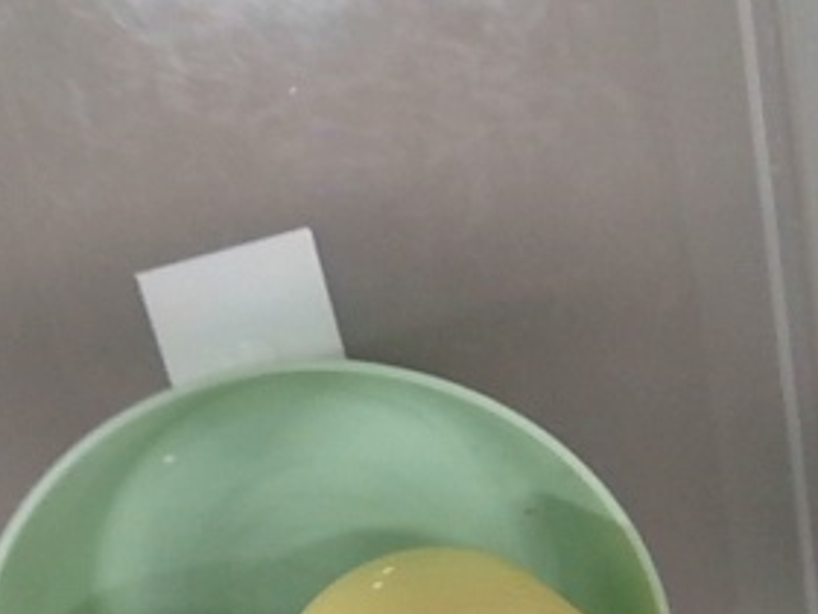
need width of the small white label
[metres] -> My estimate is 0.024 meters.
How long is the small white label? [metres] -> It's 0.034 meters long.
